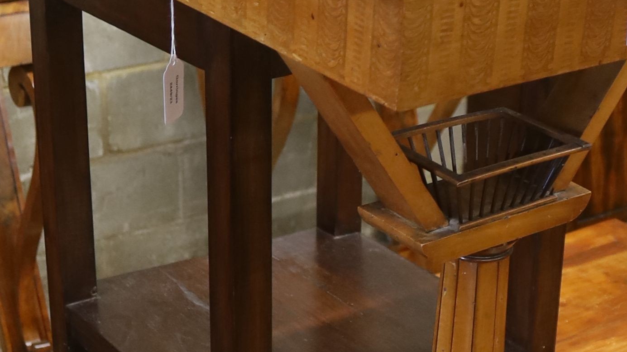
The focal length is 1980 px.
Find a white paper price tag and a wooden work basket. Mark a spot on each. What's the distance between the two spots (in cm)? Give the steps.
White paper price tag: at (174, 81), depth ~ 169.5 cm
Wooden work basket: at (488, 160), depth ~ 160.4 cm
Offset in the image plane ~ 27.9 cm
Depth offset = 169.5 - 160.4 = 9.1 cm
Total distance = sqrt(offset in the image plane**2 + depth offset**2) = sqrt(27.9**2 + 9.1**2) = 29.3 cm
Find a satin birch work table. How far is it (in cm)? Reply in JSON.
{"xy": [459, 194], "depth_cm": 148.0}
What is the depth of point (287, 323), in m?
2.013
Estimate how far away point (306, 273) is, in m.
2.127
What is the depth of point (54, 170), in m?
1.939
